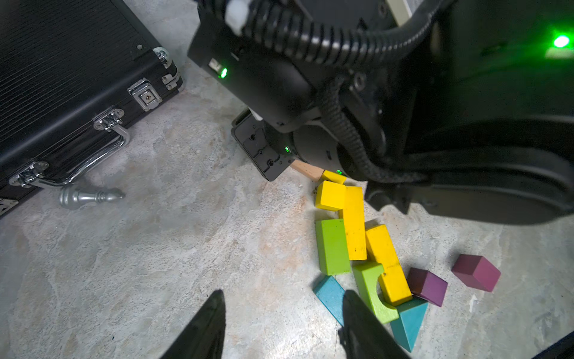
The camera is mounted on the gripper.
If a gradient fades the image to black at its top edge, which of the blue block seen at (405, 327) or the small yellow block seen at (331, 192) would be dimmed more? the small yellow block
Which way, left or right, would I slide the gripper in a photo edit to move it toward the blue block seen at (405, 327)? right
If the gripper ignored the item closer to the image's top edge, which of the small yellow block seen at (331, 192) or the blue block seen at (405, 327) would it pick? the blue block
